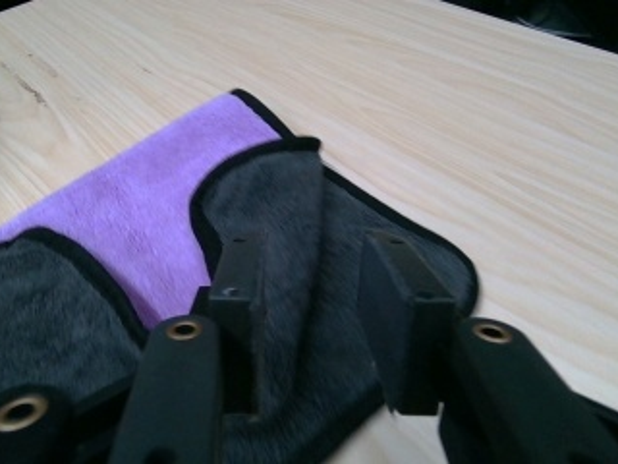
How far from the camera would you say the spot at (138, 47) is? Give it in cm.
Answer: 36.2 centimetres
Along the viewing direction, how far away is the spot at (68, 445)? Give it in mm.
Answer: 55 millimetres
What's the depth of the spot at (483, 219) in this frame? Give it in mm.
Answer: 236 millimetres
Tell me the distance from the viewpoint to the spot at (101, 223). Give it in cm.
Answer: 21.3 centimetres
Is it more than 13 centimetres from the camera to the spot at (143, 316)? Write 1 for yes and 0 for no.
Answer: 1
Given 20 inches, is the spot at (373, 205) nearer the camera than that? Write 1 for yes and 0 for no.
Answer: 1
